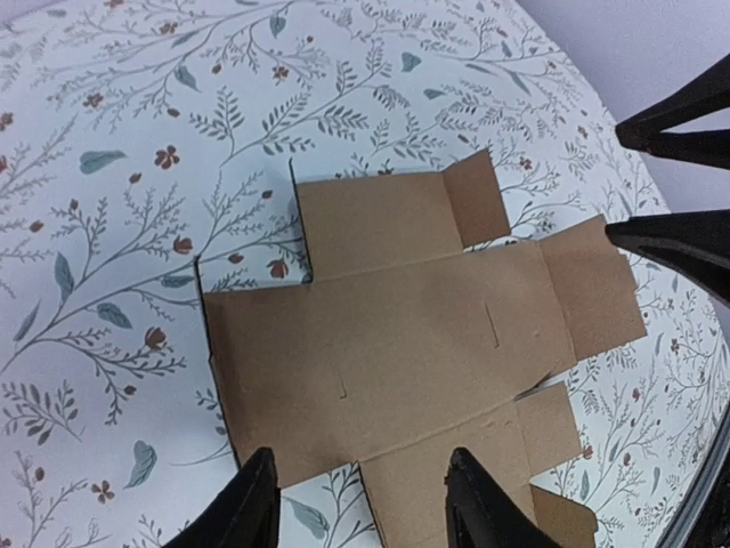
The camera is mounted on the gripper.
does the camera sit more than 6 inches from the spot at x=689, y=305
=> yes
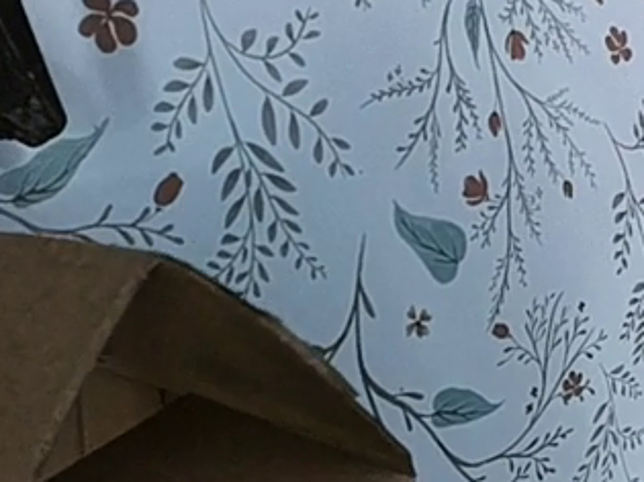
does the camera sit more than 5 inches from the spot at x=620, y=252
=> yes
